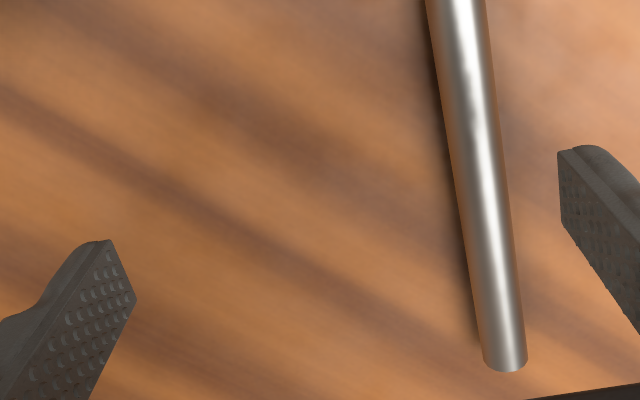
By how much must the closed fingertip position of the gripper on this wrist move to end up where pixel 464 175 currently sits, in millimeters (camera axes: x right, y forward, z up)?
(41, 30, 15)

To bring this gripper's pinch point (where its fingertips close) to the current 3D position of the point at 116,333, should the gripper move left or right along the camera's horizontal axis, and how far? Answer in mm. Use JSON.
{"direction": "left", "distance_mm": 52}

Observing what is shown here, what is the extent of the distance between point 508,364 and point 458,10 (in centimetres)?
12.4

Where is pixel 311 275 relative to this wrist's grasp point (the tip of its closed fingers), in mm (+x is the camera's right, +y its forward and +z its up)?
(-6, 64, -19)

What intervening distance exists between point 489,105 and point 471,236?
1.73 inches

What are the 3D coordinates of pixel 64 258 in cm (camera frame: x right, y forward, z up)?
(-9.1, 21.6, -2.1)

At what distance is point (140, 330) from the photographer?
229 millimetres

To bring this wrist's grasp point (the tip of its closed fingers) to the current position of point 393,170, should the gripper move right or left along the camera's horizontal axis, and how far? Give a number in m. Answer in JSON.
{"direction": "right", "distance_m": 0.021}

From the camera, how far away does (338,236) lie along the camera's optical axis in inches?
8.24

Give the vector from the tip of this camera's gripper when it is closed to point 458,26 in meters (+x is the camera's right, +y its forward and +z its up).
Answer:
(0.034, 0.009, 0.054)

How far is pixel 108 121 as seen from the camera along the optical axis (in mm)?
192

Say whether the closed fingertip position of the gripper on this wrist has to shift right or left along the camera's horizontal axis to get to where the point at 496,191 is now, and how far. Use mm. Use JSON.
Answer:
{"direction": "right", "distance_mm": 50}

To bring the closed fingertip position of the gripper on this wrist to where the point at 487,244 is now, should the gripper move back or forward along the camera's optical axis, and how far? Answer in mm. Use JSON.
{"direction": "forward", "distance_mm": 39}

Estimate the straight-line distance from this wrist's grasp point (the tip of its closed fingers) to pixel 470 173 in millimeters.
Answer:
53

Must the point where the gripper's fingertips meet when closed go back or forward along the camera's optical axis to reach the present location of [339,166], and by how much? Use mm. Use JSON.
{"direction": "forward", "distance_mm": 45}

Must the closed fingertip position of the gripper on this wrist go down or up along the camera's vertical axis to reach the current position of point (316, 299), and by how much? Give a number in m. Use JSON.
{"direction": "down", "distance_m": 0.029}

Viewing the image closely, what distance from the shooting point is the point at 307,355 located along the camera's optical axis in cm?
23.3

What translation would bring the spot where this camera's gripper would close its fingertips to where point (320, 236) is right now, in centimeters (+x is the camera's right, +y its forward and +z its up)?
(-0.3, 5.7, -0.5)

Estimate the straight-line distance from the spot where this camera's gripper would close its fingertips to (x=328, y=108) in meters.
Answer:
0.051
